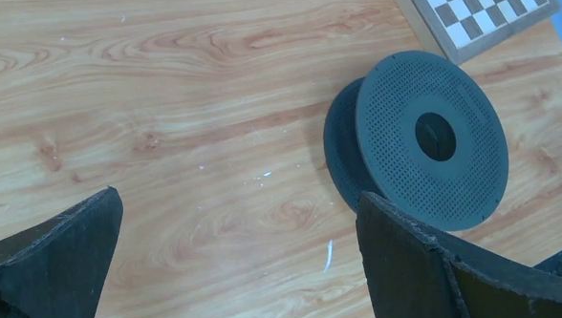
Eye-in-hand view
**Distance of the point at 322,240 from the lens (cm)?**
44.1 cm

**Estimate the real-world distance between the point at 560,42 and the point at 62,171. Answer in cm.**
76.8 cm

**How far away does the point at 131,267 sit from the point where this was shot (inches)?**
14.0 in

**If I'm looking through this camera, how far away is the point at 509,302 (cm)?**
7.1 cm

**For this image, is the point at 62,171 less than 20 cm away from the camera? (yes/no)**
no

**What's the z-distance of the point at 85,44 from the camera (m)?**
0.387 m

